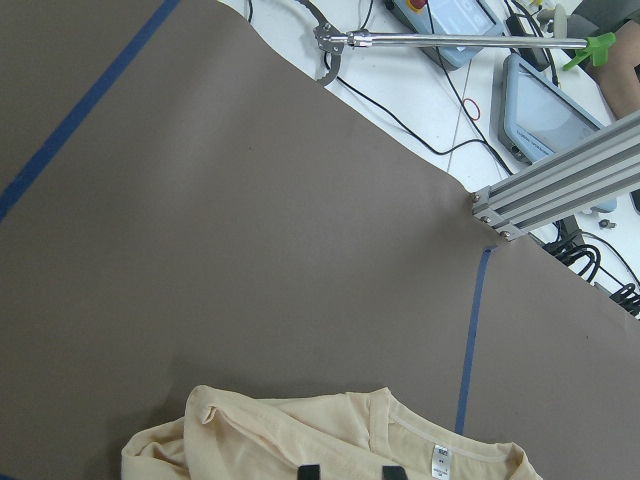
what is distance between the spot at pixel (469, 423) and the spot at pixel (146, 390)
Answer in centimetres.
They're about 28.8 cm apart.
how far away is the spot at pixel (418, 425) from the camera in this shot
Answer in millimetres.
Depth: 394 mm.
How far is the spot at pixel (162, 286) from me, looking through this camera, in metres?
Estimated at 0.325 m.
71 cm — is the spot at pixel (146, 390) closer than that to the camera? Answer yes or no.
yes
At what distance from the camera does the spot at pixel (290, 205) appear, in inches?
I'd estimate 15.9 in.
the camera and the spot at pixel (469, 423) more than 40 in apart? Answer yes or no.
no
